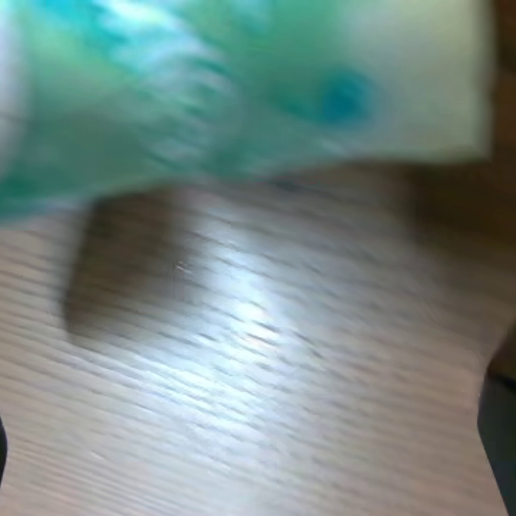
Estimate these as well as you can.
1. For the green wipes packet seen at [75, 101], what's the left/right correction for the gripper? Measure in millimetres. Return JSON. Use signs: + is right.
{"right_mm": -17}
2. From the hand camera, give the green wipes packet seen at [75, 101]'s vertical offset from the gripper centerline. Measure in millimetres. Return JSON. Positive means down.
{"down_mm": -65}
